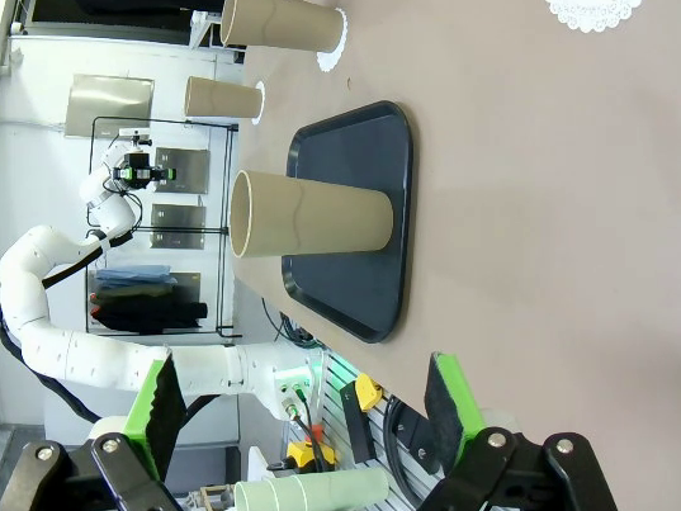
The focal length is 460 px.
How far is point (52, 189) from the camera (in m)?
3.828
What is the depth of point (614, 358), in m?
0.232
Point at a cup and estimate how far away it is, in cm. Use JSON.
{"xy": [282, 214], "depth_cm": 42.2}
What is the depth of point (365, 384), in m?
0.770
